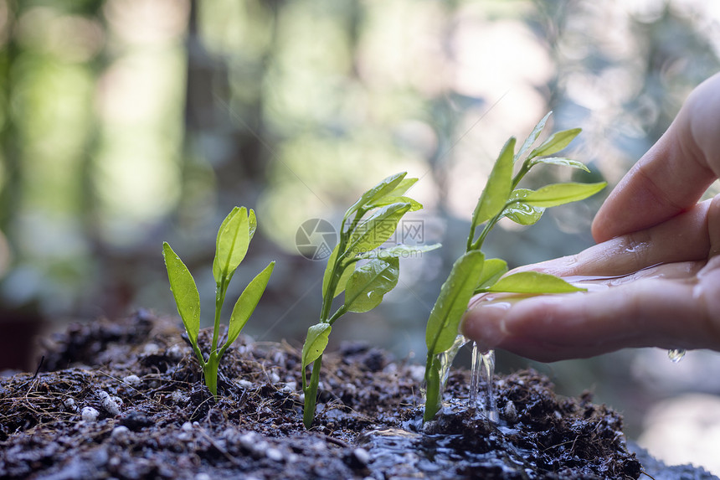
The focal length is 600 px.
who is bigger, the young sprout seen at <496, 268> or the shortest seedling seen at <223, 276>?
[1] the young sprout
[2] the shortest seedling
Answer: [1] the young sprout
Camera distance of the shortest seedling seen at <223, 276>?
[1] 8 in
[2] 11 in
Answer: [1] 8 in
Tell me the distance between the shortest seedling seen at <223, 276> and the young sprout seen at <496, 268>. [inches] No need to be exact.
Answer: 3 in
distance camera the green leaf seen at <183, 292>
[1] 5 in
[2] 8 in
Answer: [2] 8 in
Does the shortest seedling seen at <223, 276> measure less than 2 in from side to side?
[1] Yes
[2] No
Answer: [1] Yes
